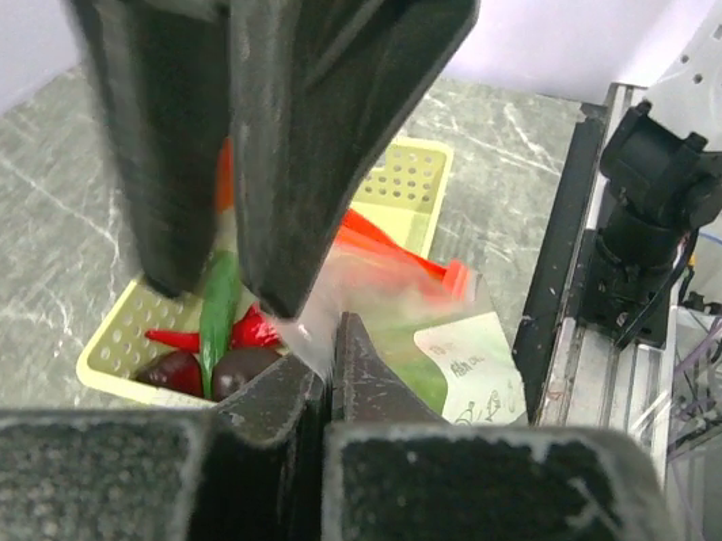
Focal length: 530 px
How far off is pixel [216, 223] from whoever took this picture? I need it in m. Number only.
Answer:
0.094
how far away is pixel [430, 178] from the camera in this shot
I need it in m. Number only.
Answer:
0.501
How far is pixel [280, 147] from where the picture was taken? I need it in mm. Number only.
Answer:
74
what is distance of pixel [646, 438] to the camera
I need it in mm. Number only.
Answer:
386
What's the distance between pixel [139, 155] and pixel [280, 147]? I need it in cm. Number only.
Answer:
2.3
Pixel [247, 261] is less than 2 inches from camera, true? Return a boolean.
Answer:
false
